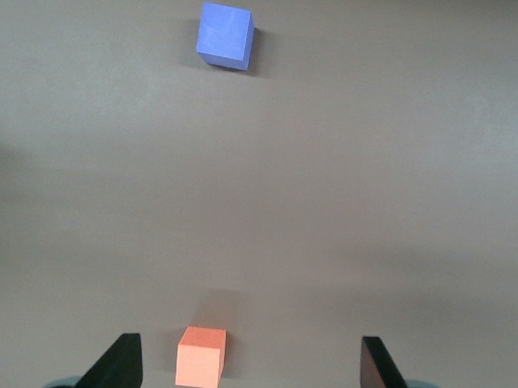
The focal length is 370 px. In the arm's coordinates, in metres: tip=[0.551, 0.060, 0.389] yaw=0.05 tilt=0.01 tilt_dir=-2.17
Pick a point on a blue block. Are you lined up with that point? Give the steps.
Blue block: at (226, 27)
Going straight down, the gripper lands at: (271, 214)
Gap right in the image ≈ -0.050 m
Gap up in the image ≈ 0.244 m
Image right, in the arm's axes = (cos(yaw), sin(yaw)) = (cos(0.05), sin(0.05)) = (0.999, 0.050)
Image up, in the arm's axes = (-sin(yaw), cos(yaw)) = (-0.050, 0.999)
Move = gap right × image right + gap up × image up = -0.050 × (0.999, 0.050) + 0.244 × (-0.050, 0.999) = (-0.062, 0.241) m
Target = tip + move = (0.551, 0.060) + (-0.062, 0.241) = (0.489, 0.301) m
Distance to move = √((-0.062)² + 0.241²) = 0.249 m
Lined up (within 0.02 m)? 0.249 ≥ 0.02, so no
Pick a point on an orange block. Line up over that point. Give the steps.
Orange block: at (201, 355)
Going straight down, the gripper lands at: (271, 214)
Gap right in the image ≈ -0.102 m
Gap up in the image ≈ -0.193 m
Image right, in the arm's axes = (cos(yaw), sin(yaw)) = (cos(0.05), sin(0.05)) = (0.999, 0.050)
Image up, in the arm's axes = (-sin(yaw), cos(yaw)) = (-0.050, 0.999)
Move = gap right × image right + gap up × image up = -0.102 × (0.999, 0.050) + (-0.193) × (-0.050, 0.999) = (-0.092, -0.198) m
Target = tip + move = (0.551, 0.060) + (-0.092, -0.198) = (0.459, -0.138) m
Distance to move = √((-0.092)² + (-0.198)²) = 0.218 m
Lined up before moving (within 0.02 m)? 0.218 ≥ 0.02, so no
